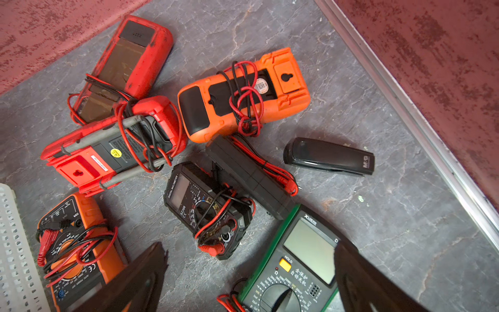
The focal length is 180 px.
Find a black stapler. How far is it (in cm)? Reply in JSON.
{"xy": [309, 153], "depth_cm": 20.4}
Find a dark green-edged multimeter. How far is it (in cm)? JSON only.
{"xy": [291, 283], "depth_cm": 19.7}
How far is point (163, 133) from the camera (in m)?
0.22
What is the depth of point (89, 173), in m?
0.23
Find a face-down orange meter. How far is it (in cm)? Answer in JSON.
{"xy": [207, 103], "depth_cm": 22.1}
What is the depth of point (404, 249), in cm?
21.6
